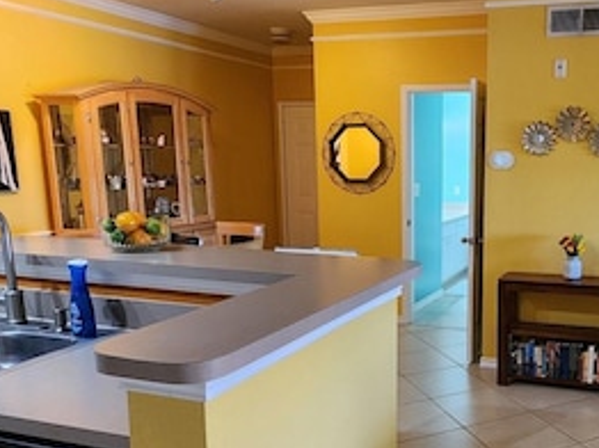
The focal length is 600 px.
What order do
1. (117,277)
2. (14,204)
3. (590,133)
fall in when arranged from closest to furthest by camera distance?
(117,277) → (590,133) → (14,204)

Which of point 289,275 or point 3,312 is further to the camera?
point 3,312

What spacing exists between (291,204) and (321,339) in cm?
548

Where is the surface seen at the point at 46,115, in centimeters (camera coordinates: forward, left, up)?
(482, 161, 71)

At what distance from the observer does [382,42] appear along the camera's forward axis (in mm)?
4891

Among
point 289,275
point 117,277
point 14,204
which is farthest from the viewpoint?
point 14,204

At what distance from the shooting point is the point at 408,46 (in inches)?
189

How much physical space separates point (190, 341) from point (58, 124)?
4089 millimetres

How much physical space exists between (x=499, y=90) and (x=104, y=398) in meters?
2.99

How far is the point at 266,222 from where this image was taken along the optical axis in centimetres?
679

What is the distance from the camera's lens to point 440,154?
5.53 m

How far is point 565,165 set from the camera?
3445 mm

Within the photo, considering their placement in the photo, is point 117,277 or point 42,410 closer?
point 42,410

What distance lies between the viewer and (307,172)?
6769mm

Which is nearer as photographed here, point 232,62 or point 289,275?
point 289,275

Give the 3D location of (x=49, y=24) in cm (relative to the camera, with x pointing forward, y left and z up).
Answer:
(487, 159, 134)

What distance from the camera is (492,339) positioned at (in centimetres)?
381

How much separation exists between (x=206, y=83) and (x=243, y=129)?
59cm

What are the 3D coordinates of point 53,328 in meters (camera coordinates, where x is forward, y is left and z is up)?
(2.15, 0.72, -0.34)

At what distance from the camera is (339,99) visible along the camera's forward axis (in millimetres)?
5135

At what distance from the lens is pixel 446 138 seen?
234 inches

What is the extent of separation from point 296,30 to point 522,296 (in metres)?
3.42

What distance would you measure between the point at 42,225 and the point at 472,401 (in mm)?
3253
